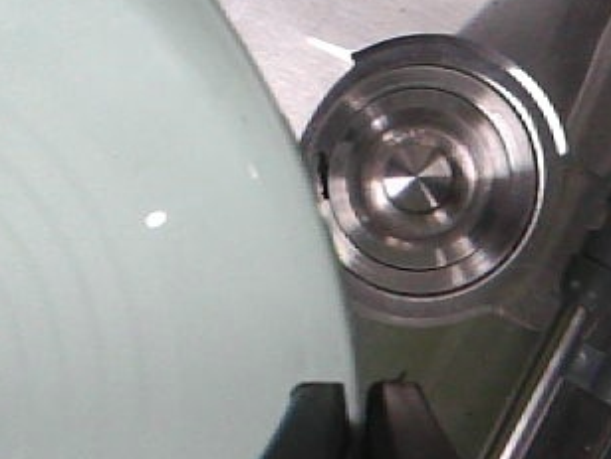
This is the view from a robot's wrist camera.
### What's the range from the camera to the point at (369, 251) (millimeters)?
About 442 millimeters

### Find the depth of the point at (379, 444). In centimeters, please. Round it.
About 10 centimeters

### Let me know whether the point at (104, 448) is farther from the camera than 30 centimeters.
No

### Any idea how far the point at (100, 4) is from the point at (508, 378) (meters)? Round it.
About 0.31 meters

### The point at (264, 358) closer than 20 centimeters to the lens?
Yes

